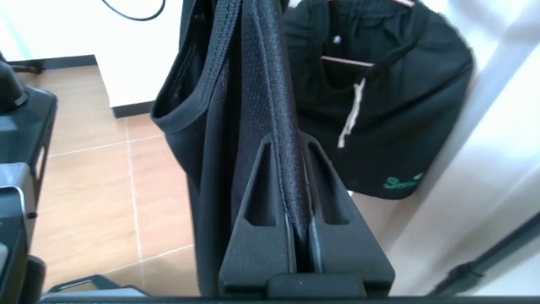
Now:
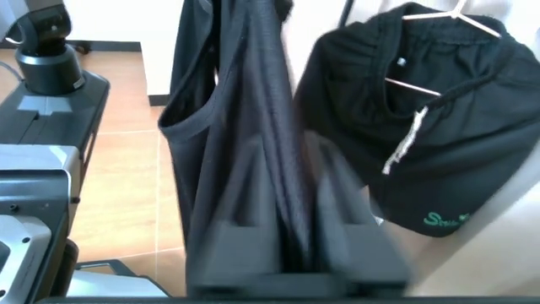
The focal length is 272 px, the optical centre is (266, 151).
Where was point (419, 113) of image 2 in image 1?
[359, 86]
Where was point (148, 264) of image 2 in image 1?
[133, 275]
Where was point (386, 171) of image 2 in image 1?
[341, 145]
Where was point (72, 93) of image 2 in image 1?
[15, 110]
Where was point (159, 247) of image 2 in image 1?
[143, 256]
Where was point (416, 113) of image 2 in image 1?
[356, 86]
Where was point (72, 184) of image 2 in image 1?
[25, 200]
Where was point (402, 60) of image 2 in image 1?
[337, 38]
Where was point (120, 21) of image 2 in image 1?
[69, 35]
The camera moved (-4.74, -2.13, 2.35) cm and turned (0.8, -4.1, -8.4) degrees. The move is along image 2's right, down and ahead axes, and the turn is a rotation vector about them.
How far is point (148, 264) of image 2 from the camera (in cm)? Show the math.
In image 1: (133, 275)
Lens distortion: small
With the camera's turn undone = (133, 275) rotated by (-0.8, 4.1, 8.4) degrees = (139, 256)
Disparity in x = 139 - 148 = -9 px, too small to triangulate
Depth by eye ≈ 111.1 cm
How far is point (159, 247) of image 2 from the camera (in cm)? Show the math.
In image 1: (143, 256)
Lens distortion: small
With the camera's turn undone = (143, 256) rotated by (-0.8, 4.1, 8.4) degrees = (151, 240)
Disparity in x = 151 - 159 = -8 px, too small to triangulate
Depth by eye ≈ 117.3 cm
